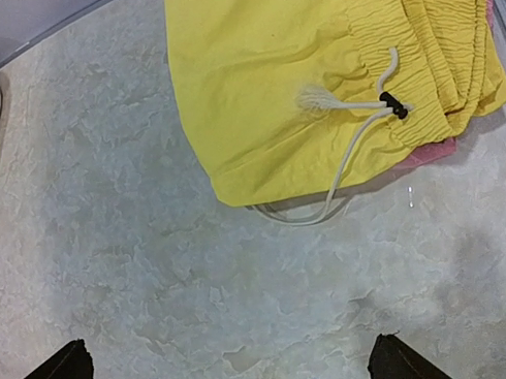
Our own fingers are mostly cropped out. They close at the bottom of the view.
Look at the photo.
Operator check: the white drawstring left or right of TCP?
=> right
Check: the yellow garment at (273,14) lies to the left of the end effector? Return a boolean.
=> False
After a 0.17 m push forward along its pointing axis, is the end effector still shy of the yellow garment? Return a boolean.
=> True
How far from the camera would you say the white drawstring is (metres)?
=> 0.247
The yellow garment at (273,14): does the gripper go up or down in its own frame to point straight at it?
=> up
